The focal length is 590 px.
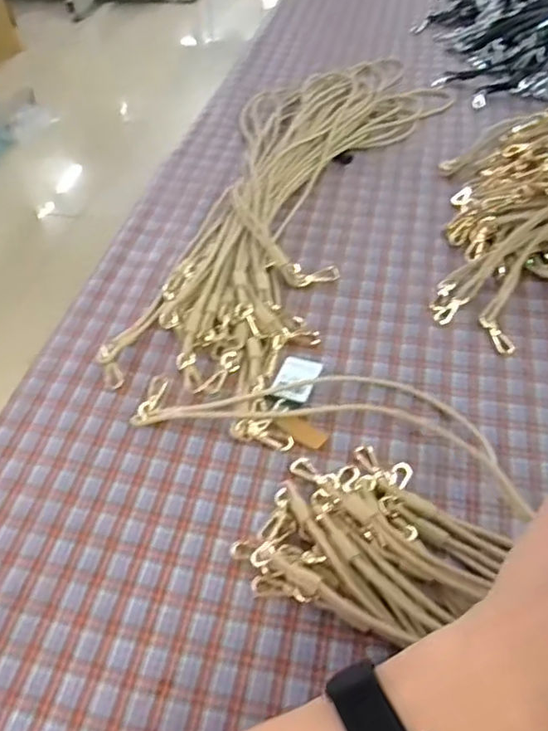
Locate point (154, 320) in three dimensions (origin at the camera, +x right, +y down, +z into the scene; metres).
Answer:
(-0.100, -0.037, 0.499)

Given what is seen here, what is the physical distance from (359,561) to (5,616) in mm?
214

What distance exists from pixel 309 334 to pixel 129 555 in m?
0.223

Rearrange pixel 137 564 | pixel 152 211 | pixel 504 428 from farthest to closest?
pixel 152 211, pixel 504 428, pixel 137 564

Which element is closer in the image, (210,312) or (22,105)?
(210,312)

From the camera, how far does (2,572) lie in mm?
370

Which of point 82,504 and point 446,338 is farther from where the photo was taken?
point 446,338

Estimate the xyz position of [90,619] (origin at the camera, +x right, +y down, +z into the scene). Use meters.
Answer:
(-0.109, 0.151, 0.352)

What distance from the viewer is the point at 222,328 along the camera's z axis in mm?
486

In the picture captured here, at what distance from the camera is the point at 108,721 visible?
0.316 metres

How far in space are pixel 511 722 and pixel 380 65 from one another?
2.547 feet

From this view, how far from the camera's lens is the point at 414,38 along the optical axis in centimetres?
86.9

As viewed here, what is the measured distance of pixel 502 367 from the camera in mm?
466

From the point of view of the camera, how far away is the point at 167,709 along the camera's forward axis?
0.320 m

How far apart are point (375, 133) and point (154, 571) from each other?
1.755 feet

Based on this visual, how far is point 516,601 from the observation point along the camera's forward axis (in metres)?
0.249

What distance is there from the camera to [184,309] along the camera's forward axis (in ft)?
1.638

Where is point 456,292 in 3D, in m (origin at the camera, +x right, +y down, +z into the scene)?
(0.159, -0.063, 0.517)

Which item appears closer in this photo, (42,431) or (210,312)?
(42,431)

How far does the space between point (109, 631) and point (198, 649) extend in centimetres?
5.4

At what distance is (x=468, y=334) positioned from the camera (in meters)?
0.490

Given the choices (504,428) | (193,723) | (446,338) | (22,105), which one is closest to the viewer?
(193,723)

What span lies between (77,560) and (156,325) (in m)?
0.205
